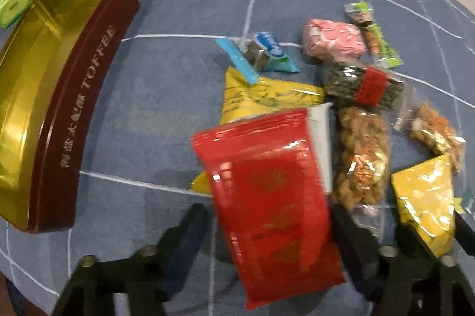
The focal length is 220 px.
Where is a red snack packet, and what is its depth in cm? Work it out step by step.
Location: (260, 163)
Edges: (220, 221), (323, 193)
Span in pixels = √((323 − 220)² + (221 − 193)²) = 107 px
Real span ≈ 5.0 cm
Depth = focal length × real span ÷ span in pixels = 220 × 5.0 ÷ 107 = 10.3 cm
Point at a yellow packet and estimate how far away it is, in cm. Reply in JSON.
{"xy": [423, 187], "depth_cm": 14.6}
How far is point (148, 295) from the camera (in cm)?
4.6
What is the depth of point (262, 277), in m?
0.097
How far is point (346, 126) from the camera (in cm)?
14.9
